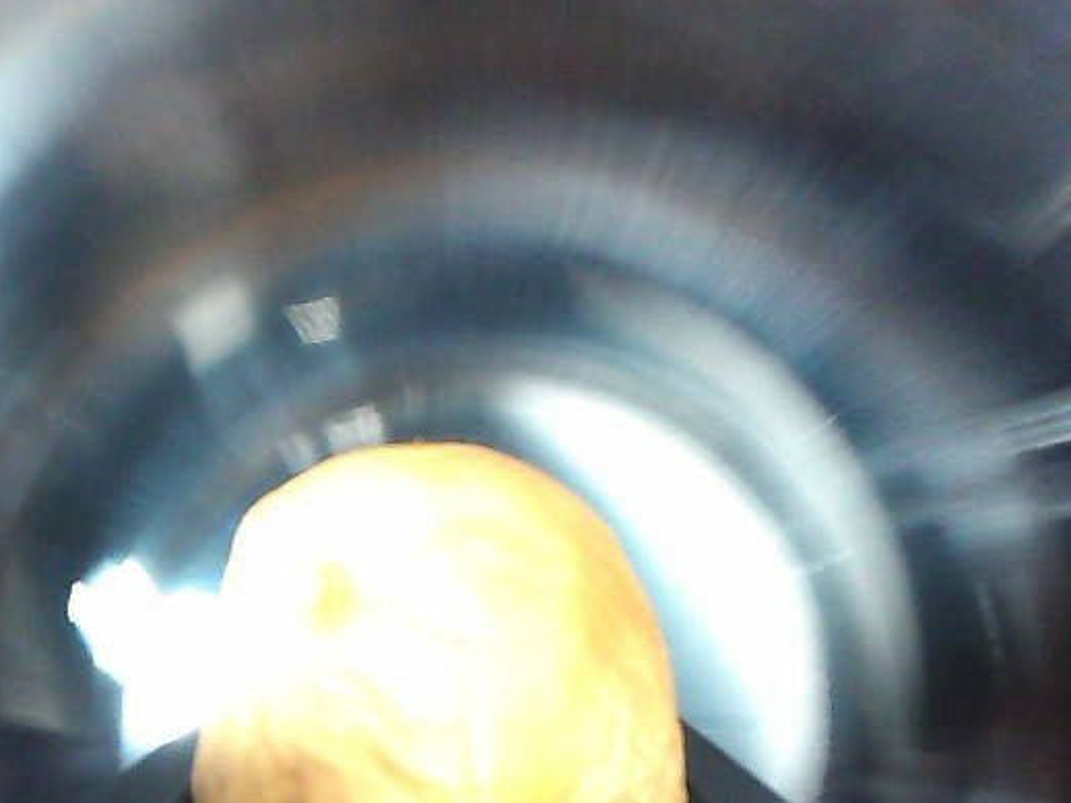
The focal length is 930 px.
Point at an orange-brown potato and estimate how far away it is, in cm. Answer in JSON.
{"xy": [442, 704], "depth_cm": 8.4}
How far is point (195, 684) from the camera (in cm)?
16.8
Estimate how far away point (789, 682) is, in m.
0.17
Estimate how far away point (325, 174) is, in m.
0.14
